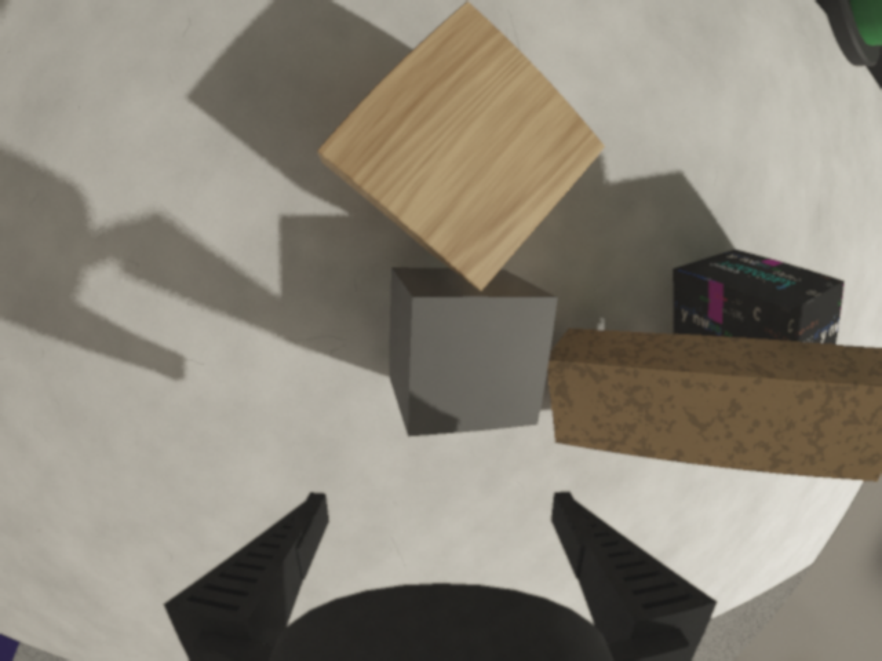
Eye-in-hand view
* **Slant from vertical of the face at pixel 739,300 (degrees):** 0
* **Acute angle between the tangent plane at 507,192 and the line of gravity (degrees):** 90
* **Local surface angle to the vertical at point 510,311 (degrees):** 90
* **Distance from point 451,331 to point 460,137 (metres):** 0.059
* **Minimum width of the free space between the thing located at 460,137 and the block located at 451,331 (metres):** 0.004
